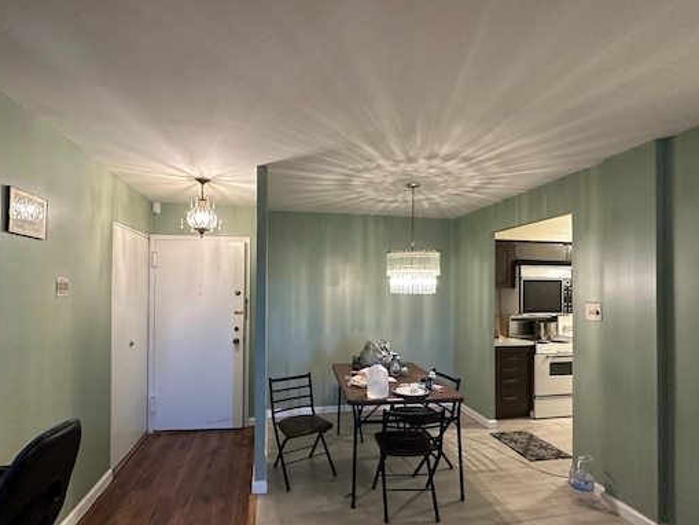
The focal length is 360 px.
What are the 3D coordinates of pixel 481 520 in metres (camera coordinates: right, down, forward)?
(0.84, 1.67, 2.27)

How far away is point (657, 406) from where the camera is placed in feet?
7.26

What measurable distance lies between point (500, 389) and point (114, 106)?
14.0 feet

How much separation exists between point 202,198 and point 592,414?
3.47 meters

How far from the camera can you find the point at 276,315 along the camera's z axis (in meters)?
4.25

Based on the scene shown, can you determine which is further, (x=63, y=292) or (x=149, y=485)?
(x=149, y=485)

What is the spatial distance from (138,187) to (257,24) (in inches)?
100

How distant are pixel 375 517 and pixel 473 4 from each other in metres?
2.70

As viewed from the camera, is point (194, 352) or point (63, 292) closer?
point (63, 292)

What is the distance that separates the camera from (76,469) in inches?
85.9

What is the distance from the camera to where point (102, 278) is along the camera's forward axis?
106 inches

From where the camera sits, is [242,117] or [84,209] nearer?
[242,117]

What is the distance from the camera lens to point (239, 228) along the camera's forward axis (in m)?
3.92

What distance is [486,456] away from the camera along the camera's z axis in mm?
3193

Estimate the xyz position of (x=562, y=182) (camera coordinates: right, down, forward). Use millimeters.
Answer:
(1758, -653, 3125)

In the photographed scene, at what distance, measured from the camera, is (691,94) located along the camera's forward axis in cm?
181

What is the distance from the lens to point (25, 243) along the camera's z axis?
182cm

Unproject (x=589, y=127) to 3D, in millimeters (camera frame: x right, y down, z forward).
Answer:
(1349, -752, 2148)

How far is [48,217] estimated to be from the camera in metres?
2.02

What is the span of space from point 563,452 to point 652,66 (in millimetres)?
3139

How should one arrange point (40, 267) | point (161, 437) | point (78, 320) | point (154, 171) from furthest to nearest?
point (161, 437) → point (154, 171) → point (78, 320) → point (40, 267)

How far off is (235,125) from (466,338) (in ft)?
11.7

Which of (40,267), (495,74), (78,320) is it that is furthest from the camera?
(78,320)
